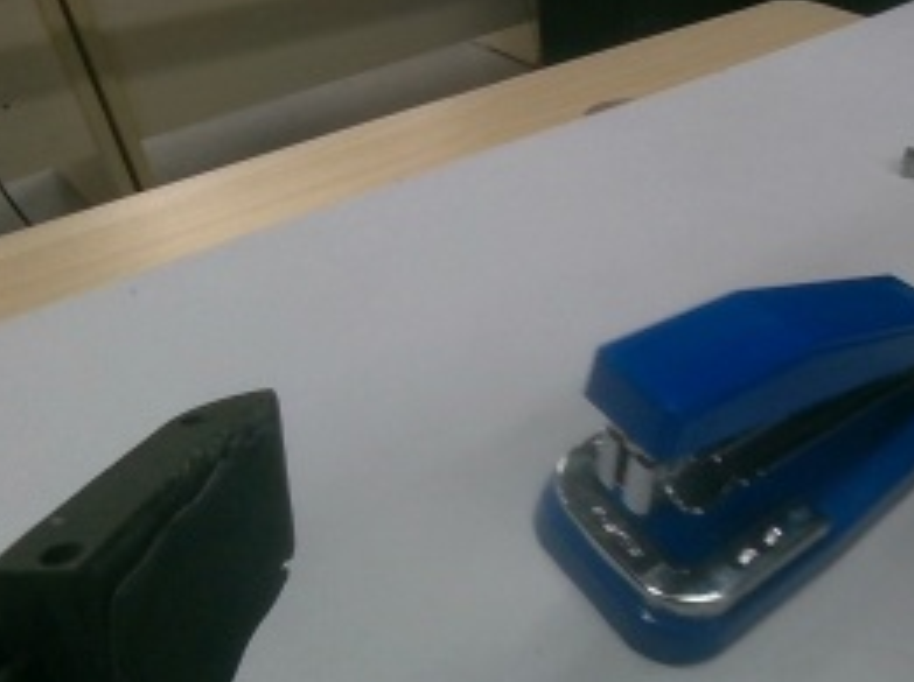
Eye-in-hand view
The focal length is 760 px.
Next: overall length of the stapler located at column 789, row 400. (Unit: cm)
12
